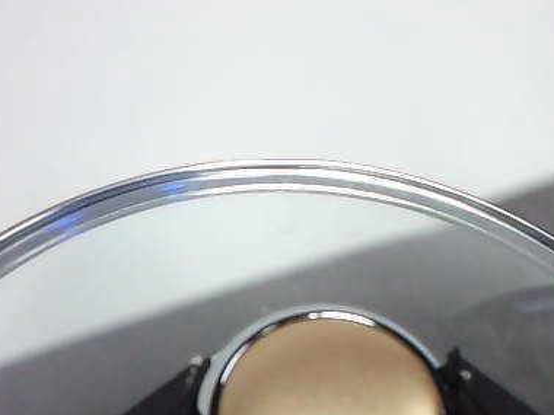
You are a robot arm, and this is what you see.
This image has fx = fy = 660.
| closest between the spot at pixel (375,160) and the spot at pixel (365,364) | the spot at pixel (365,364) |
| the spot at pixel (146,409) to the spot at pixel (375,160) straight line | 780 mm |
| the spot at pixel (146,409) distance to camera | 107 mm |
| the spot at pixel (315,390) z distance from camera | 104 mm |
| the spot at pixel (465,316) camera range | 672 mm |
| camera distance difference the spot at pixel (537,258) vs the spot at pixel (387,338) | 121 mm |
